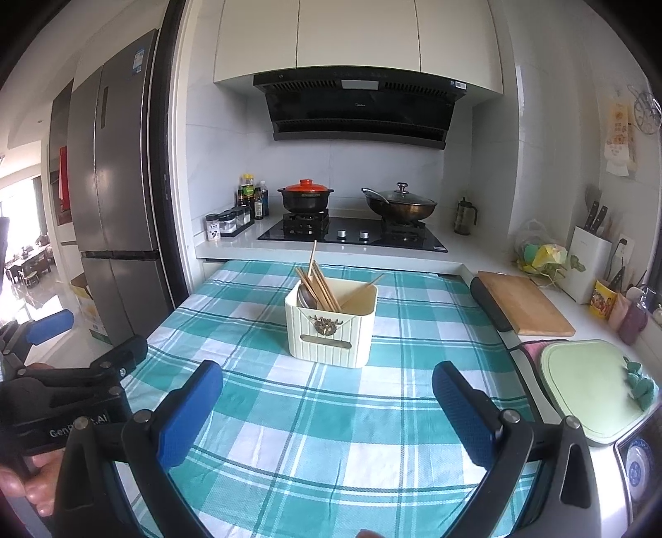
**Question:** Tell me the distance between the spot at pixel (450,170) and the spot at pixel (388,276). In mm, please.
**Answer:** 835

**Question:** nearer the camera? the spot at pixel (258,106) or the spot at pixel (388,276)
**Answer:** spot at pixel (388,276)

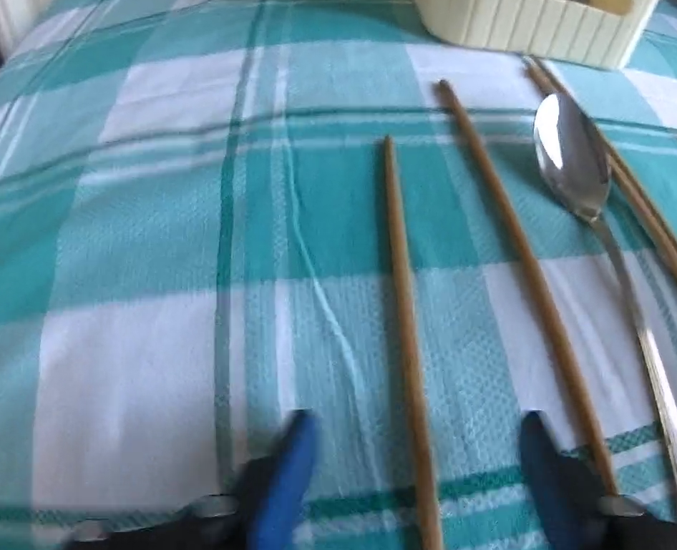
**Question:** Tell me the distance between the spot at pixel (243,196) and the spot at pixel (231,408). In mm, please.
**Answer:** 89

**Question:** nearer the camera? the spot at pixel (231,408) or the spot at pixel (322,76)
**Answer:** spot at pixel (231,408)

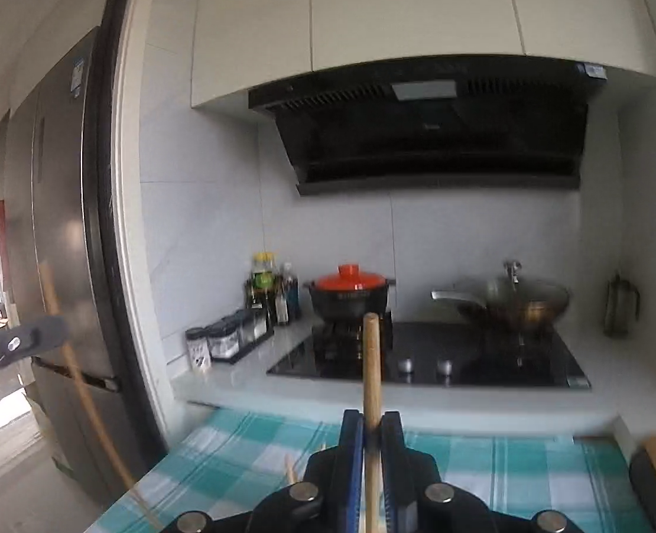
**Question:** Tell me the distance between the spot at pixel (174,212) and the spot at pixel (602,224). In mm, please.
**Answer:** 1285

**Question:** nearer the camera? the spot at pixel (268,286) or the spot at pixel (432,182)
**Answer:** spot at pixel (432,182)

